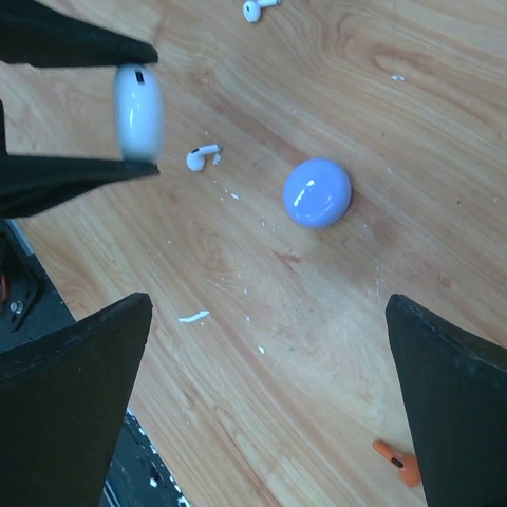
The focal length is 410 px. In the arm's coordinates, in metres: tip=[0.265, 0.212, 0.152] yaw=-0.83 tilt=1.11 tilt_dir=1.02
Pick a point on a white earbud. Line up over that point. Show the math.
White earbud: at (195, 161)
Spot straight below the gripper: (376, 312)
Gap right in the image: about -0.151 m
Gap up in the image: about 0.130 m
Image right, in the arm's axes = (cos(yaw), sin(yaw)) = (cos(-0.83), sin(-0.83)) = (0.675, -0.738)
Image up, in the arm's axes = (-sin(yaw), cos(yaw)) = (0.738, 0.675)
Move = gap right * image right + gap up * image up = -0.151 * (0.675, -0.738) + 0.130 * (0.738, 0.675) = (-0.006, 0.199) m
Goal = tip + move = (0.265, 0.212) + (-0.006, 0.199) = (0.259, 0.411) m
Distance to move = sqrt((-0.006)^2 + 0.199^2) = 0.199 m
Lined up already (within 0.02 m)? 0.199 >= 0.02, so no
